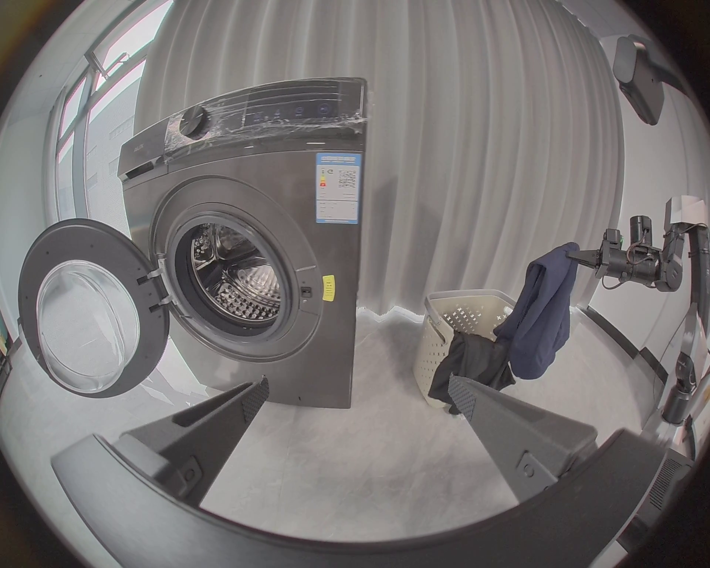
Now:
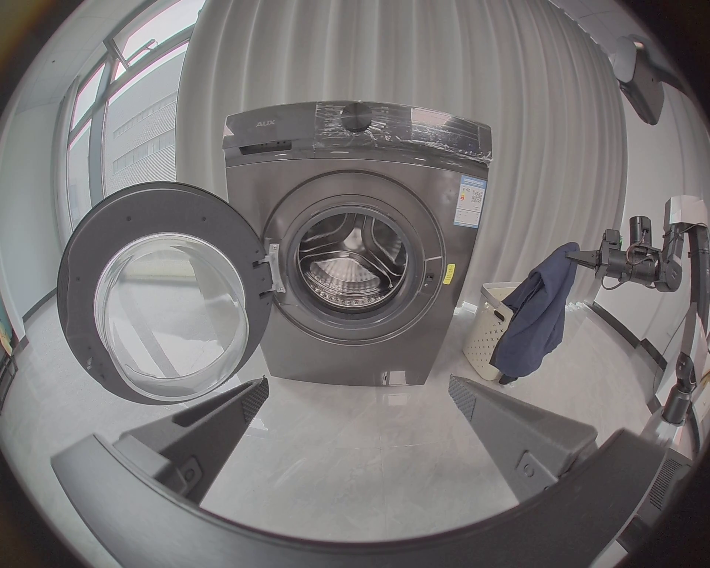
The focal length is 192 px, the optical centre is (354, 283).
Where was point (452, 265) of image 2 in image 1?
[329, 277]
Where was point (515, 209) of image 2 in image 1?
[484, 200]
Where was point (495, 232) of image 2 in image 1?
[461, 229]
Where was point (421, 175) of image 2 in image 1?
[262, 165]
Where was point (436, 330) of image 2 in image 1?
[337, 354]
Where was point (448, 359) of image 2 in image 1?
[391, 379]
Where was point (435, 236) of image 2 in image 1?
[298, 240]
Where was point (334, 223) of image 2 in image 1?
hidden
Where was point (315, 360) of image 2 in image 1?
[226, 372]
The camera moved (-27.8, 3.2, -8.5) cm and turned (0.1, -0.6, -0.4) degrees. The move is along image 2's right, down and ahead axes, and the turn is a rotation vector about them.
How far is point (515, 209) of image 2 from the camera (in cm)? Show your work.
Same point in image 1: (484, 200)
Lens distortion: too large to triangulate
Estimated depth ≈ 83.6 cm
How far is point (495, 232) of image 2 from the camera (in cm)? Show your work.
Same point in image 1: (461, 229)
Lens distortion: too large to triangulate
Estimated depth ≈ 95.2 cm
